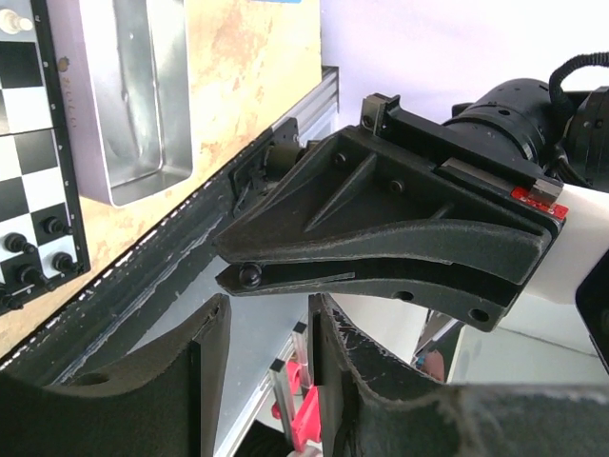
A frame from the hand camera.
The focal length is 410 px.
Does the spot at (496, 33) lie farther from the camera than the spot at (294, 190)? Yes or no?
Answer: yes
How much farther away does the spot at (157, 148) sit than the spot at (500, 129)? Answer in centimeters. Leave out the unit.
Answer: 25
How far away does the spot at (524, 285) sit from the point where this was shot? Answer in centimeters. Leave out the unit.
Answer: 17
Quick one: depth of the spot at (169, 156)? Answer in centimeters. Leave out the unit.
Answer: 46
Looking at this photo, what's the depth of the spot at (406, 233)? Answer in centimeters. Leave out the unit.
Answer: 16
